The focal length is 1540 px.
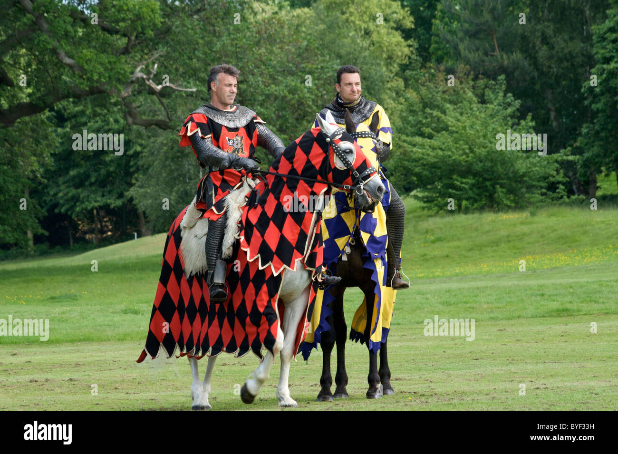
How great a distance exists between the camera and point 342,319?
680 inches

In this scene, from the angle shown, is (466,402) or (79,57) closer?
(466,402)

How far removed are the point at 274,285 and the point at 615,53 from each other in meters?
65.6

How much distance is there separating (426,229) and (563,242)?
42.7 feet

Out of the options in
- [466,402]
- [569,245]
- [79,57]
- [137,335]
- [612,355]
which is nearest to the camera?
[466,402]

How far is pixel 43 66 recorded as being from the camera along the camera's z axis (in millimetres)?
55937

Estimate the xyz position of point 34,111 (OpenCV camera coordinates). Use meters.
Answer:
(-10.28, -4.32, 57.94)

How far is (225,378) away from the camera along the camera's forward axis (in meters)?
20.0

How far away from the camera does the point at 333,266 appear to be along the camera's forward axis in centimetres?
1659

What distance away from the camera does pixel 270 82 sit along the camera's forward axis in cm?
6412

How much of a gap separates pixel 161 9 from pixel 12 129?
334 inches

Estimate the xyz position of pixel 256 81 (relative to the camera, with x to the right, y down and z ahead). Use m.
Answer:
(-2.08, -5.76, 61.12)

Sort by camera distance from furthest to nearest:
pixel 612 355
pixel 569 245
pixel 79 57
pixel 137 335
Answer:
1. pixel 569 245
2. pixel 79 57
3. pixel 137 335
4. pixel 612 355

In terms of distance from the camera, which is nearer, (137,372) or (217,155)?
(217,155)

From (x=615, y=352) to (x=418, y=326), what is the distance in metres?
12.2

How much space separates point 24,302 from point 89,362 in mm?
24643

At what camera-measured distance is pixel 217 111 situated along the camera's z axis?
1623cm

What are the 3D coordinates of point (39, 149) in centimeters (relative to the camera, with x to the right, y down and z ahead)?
(-1176, -338, 6744)

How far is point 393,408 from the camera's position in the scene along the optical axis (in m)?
13.7

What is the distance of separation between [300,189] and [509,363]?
6624 millimetres

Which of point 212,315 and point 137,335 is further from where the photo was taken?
point 137,335

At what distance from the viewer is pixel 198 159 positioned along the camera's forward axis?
16078mm

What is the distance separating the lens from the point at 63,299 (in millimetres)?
49187
